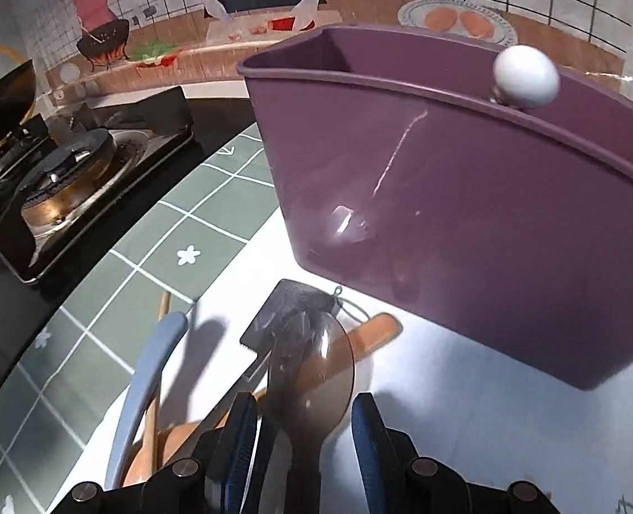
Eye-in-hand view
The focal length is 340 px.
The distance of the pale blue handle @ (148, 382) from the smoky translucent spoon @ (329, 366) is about 75 millimeters.
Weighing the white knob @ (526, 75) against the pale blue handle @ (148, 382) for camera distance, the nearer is the white knob.
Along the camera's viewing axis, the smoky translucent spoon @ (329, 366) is 137 millimeters out.
